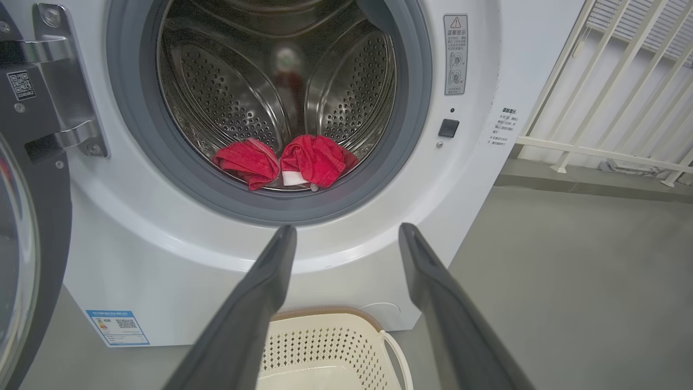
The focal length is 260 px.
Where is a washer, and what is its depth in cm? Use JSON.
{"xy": [174, 228], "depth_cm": 35.8}
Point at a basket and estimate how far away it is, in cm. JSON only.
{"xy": [326, 352], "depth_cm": 52.7}
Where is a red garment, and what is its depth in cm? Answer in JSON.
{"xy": [246, 157], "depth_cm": 39.7}
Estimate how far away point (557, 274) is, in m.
0.896
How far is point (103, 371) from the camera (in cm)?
45.5
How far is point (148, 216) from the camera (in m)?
0.340
